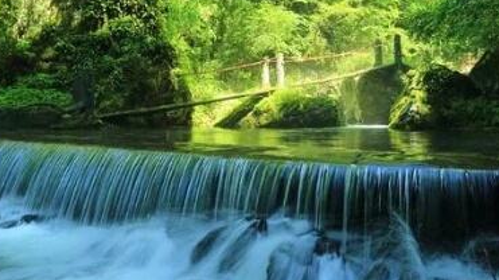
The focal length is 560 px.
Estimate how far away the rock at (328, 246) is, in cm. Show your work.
Edge pixels: (314, 246), (340, 246)
True span ≈ 29.7 cm
Apparent span = 340 − 314 = 26 px
Distance from the camera = focal length × true span / apparent span = 560 × 29.7 / 26 = 639.7 cm
